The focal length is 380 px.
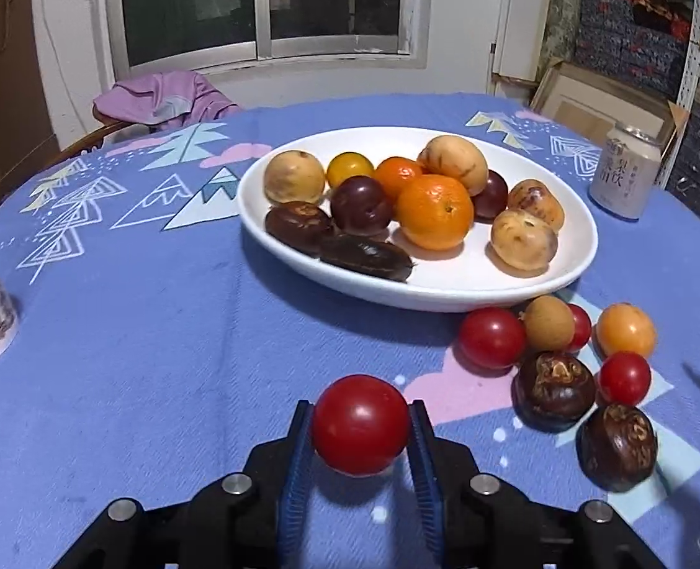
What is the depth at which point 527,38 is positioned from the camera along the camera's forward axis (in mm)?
1196

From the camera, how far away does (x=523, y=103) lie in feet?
4.554

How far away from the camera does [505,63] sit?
1263mm

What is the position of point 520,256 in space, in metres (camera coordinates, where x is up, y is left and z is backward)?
(0.018, -0.100, -0.210)

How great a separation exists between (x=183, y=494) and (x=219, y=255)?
0.162 m

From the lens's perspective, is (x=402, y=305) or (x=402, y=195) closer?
(x=402, y=305)

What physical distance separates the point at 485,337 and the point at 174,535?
147mm

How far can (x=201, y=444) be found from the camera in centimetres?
14.7

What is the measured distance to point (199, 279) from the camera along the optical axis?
9.12 inches

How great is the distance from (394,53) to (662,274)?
4.573 ft

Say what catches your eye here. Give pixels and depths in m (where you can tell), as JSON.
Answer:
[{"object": "drink can", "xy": [626, 179], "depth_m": 0.290}, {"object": "orange fruit", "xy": [626, 332], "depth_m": 0.167}, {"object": "red tomato", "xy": [360, 433], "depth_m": 0.099}, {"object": "dark brown water chestnut", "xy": [553, 389]}]

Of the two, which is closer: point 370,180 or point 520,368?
point 520,368

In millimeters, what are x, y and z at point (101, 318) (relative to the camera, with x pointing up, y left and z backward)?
(-18, 158, -205)

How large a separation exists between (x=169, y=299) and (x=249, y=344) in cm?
6.9

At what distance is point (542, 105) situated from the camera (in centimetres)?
128.2

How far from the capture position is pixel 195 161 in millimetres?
381

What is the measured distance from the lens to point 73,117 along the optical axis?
3.260ft

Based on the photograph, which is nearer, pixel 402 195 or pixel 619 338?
pixel 619 338
